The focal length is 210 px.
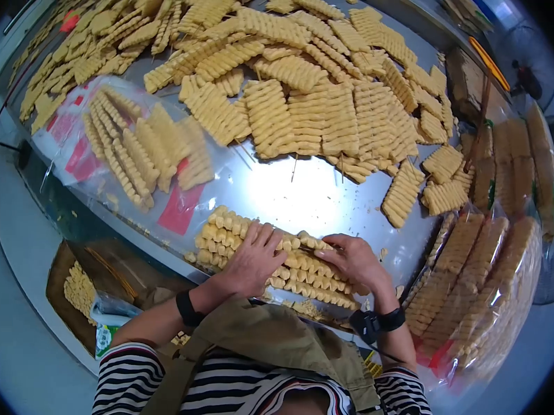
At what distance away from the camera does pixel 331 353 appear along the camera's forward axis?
8.21 inches

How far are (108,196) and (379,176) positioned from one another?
0.640 metres

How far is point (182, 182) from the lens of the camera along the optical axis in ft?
1.320

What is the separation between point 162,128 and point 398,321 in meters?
0.577

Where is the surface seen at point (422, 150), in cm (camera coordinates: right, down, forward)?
(41.5, -16.1, 48.8)

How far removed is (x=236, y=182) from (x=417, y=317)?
51.5cm

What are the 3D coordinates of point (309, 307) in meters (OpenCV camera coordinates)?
(0.072, 0.217, 0.422)

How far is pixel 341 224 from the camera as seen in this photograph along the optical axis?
17.73 inches

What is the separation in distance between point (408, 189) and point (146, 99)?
68.8 cm

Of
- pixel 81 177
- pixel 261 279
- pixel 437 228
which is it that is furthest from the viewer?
pixel 437 228

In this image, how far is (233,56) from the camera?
375mm

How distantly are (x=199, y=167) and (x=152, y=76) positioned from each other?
31.7 cm

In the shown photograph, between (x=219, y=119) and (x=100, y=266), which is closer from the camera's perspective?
(x=219, y=119)

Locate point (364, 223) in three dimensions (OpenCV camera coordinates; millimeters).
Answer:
(200, 36, 457)

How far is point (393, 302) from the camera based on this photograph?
0.281 metres

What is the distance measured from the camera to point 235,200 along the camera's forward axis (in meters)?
0.430

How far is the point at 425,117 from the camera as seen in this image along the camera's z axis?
44.0cm

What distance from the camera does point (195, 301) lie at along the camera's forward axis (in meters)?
0.274

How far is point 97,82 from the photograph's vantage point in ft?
1.293

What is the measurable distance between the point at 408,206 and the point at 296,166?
0.980 feet

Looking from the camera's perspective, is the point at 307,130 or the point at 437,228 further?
the point at 437,228

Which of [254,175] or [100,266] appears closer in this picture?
[254,175]

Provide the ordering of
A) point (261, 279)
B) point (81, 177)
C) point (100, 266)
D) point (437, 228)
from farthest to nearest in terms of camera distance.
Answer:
point (100, 266) > point (437, 228) > point (81, 177) > point (261, 279)
